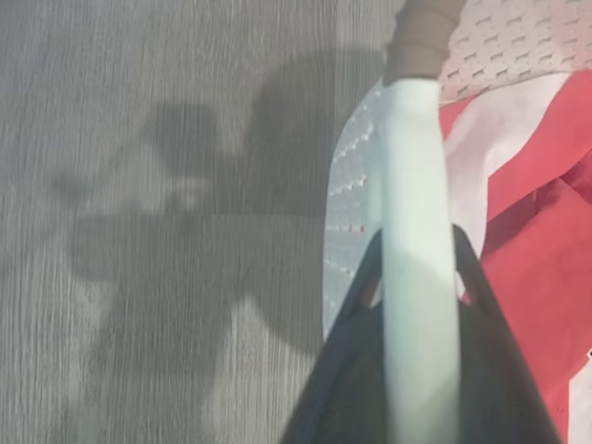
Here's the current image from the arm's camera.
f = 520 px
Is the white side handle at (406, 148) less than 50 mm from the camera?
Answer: no
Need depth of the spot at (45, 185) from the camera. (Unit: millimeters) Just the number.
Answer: 410
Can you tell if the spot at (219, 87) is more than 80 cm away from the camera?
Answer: no
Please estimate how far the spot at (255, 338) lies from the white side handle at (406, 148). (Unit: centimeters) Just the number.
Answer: 36.5
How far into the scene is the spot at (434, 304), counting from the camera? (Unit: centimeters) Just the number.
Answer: 7.1
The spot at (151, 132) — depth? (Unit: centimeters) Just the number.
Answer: 41.6
